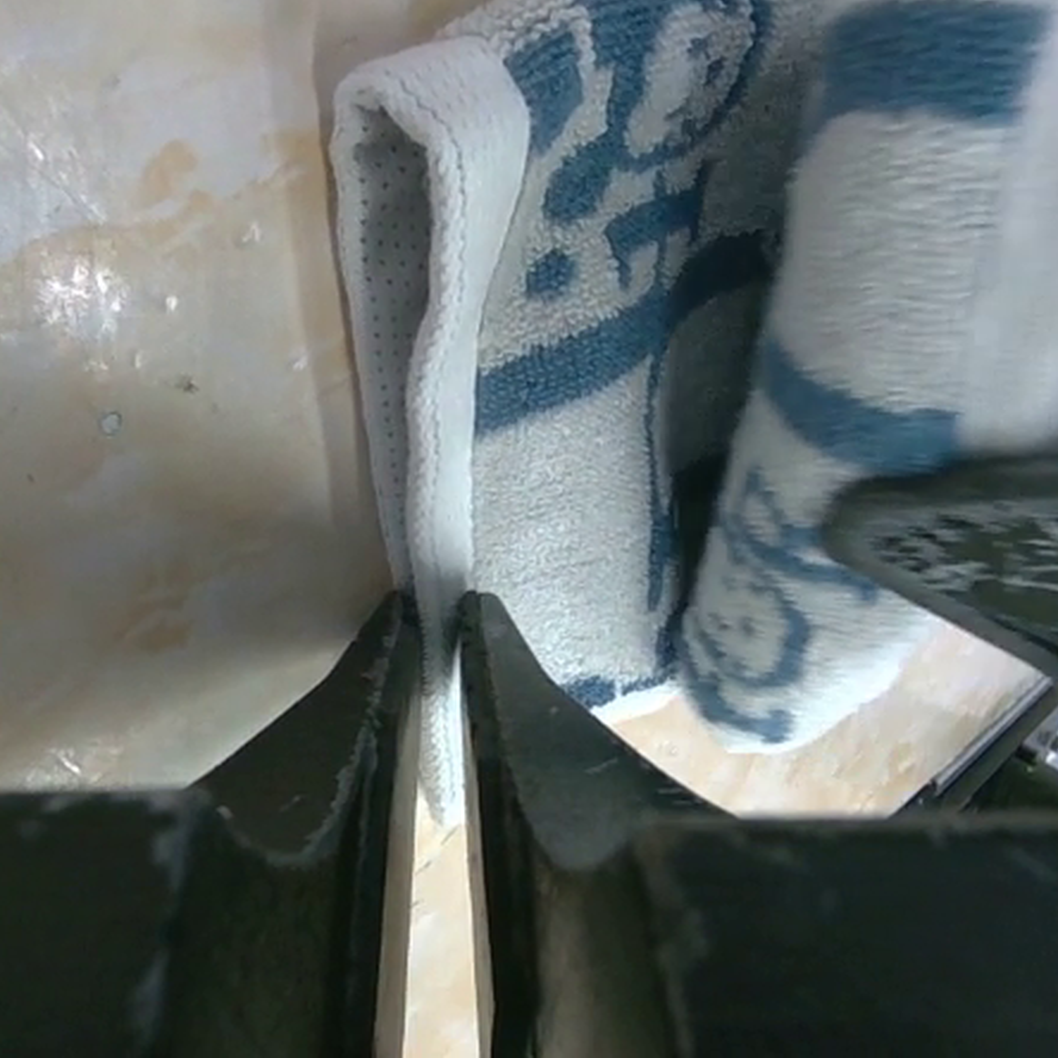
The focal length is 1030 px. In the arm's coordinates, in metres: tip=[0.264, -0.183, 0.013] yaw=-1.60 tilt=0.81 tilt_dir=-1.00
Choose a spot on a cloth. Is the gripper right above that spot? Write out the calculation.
Cloth: pixel (565, 151)
Going straight down, the gripper lands at: (438, 619)
Error right in the image ≈ 0.010 m
Error up in the image ≈ 0.065 m
Image right, in the arm's axes = (cos(yaw), sin(yaw)) = (cos(-1.60), sin(-1.60)) = (-0.029, -1.000)
Image up, in the arm's axes = (-sin(yaw), cos(yaw)) = (1.000, -0.029)
Move = error right * image right + error up * image up = 0.010 * (-0.029, -1.000) + 0.065 * (1.000, -0.029) = (0.065, -0.012) m
Goal = tip + move = (0.264, -0.183) + (0.065, -0.012) = (0.329, -0.195) m
Distance to move = sqrt(0.065^2 + (-0.012)^2) = 0.066 m
Lined up (within 0.02 m)? 0.066 >= 0.02, so no
